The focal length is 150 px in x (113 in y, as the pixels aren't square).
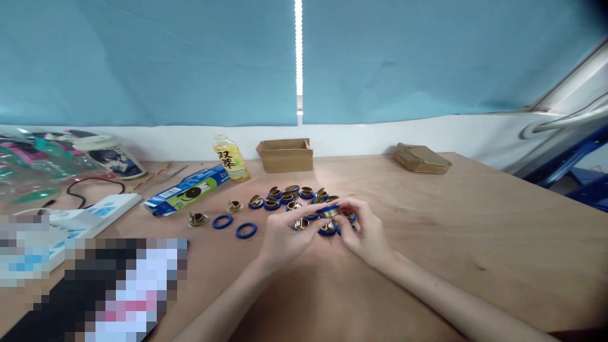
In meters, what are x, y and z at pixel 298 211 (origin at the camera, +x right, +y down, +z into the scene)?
(-0.018, 0.081, 0.218)

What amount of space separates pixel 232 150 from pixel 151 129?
391 mm

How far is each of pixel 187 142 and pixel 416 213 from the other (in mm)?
856

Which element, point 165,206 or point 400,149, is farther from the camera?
point 400,149

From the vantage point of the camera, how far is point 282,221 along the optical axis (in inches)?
7.98

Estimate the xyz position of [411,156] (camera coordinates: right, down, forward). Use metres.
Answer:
(0.359, -0.060, 0.529)

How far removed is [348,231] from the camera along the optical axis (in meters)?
0.231

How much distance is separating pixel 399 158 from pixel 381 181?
20.4 centimetres

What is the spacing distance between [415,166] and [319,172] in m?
0.334

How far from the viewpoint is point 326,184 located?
48.0 centimetres

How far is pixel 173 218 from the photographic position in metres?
0.368

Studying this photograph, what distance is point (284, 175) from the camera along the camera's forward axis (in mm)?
539

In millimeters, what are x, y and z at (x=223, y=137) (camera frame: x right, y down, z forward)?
(-239, -115, 407)

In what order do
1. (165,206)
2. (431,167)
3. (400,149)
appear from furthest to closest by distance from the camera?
(400,149) > (431,167) > (165,206)

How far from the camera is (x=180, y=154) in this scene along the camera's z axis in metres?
0.633

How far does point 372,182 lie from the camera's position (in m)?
0.485

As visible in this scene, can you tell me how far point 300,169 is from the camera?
543mm

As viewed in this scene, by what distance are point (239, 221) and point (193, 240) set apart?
0.312 ft

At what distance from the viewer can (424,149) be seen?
22.76 inches

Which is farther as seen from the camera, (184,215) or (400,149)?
(400,149)

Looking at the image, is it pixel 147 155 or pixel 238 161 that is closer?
pixel 238 161

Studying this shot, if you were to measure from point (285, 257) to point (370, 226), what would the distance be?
5.01 inches

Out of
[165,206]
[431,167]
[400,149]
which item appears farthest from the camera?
[400,149]
